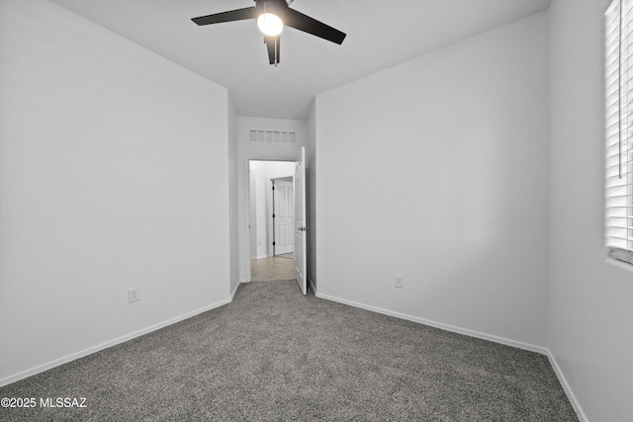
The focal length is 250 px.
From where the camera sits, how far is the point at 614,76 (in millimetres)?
1183

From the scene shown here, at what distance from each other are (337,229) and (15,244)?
8.98 ft

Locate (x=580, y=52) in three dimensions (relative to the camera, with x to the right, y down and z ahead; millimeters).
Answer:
(1535, -921, 1452)

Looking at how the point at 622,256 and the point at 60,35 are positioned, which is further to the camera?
the point at 60,35

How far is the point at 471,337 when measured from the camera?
7.27 feet

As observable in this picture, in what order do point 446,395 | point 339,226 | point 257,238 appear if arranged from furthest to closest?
point 257,238 → point 339,226 → point 446,395

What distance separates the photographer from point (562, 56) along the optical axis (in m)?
1.66

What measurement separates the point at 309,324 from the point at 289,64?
2711 millimetres

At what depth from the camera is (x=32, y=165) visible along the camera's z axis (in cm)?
174

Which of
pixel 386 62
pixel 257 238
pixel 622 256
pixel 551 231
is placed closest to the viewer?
pixel 622 256

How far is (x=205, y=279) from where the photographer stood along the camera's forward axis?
2.93m

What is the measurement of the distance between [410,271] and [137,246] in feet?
8.81

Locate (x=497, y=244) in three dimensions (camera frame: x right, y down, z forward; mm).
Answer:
(1527, 284, 2109)

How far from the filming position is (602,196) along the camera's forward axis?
1.24 metres

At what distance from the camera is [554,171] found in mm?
1784

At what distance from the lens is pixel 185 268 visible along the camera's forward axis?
274 centimetres

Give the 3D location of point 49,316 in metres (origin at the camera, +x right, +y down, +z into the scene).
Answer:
(-1.95, 0.77, 1.82)

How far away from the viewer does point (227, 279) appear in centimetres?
313

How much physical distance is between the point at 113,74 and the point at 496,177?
3.40 meters

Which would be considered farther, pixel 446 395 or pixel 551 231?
pixel 551 231

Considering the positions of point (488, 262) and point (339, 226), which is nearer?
point (488, 262)

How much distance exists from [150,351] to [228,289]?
3.75 ft

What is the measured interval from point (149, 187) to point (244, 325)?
1653 mm
